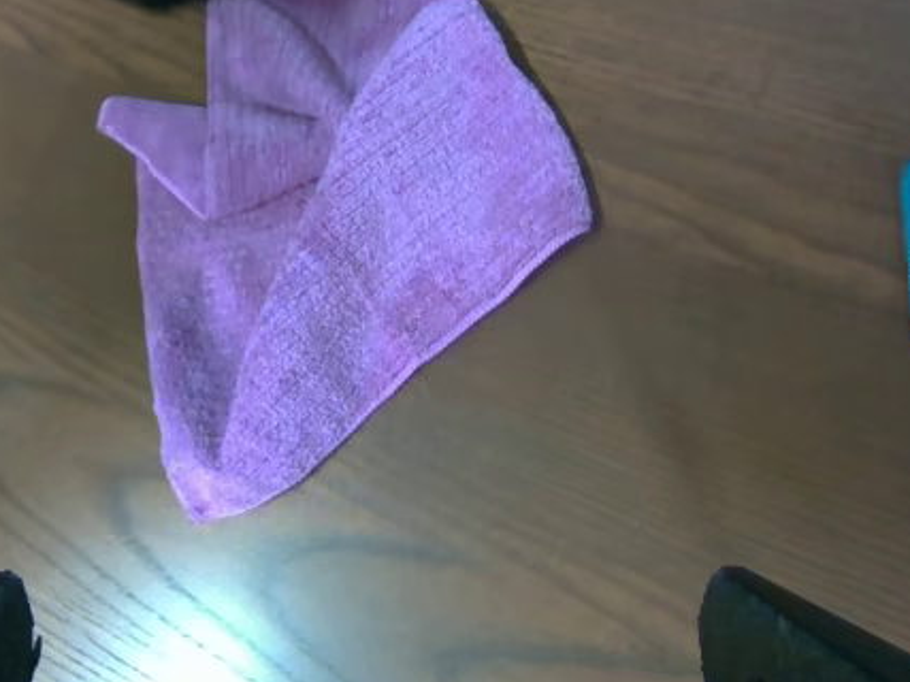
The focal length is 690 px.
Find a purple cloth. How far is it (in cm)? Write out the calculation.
Position in the image: (365, 192)
Edges: (147, 335), (494, 30)
Size in pixels = sqrt((494 - 147)^2 + (335 - 30)^2) = 462 px
Actual size ≈ 23.8 cm
Depth = focal length * actual size / size in pixels = 690 * 23.8 / 462 = 35.5 cm
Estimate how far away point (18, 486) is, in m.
0.37
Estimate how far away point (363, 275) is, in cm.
35.2
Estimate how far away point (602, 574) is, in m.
0.31
